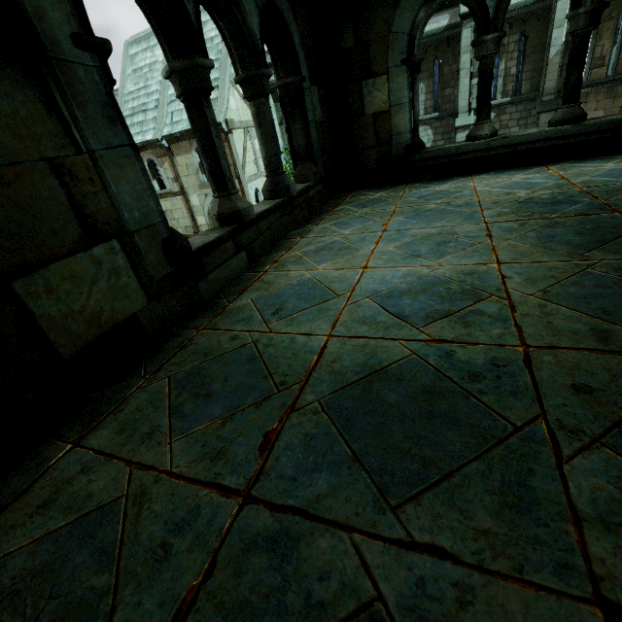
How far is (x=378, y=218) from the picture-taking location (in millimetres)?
3443

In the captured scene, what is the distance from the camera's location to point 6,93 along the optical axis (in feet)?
4.20

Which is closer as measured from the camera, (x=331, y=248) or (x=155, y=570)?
(x=155, y=570)

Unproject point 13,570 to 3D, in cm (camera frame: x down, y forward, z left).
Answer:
(76, 92, 88)

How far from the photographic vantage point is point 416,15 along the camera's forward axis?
3895 millimetres

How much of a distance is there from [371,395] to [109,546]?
38.2 inches

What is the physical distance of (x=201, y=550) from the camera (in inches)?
34.1

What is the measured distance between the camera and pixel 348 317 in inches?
69.9

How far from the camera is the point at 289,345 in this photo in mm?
1646

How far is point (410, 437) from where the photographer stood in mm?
1042

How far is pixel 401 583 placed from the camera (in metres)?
0.72

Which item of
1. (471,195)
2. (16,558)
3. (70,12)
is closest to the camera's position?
(16,558)

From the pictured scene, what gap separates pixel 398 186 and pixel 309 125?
64.2 inches

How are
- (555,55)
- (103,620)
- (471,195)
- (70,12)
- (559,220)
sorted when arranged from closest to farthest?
(103,620), (70,12), (559,220), (471,195), (555,55)

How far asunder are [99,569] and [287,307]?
144cm

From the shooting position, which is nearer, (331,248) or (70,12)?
(70,12)

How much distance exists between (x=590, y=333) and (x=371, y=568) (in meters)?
1.27

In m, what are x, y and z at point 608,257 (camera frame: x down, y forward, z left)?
(-0.31, 1.80, -1.72)

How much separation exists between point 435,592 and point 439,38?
2115cm

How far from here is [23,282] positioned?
53.0 inches

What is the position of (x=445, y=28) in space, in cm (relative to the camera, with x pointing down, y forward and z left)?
(-1353, 1491, -645)

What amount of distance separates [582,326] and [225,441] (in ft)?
5.14
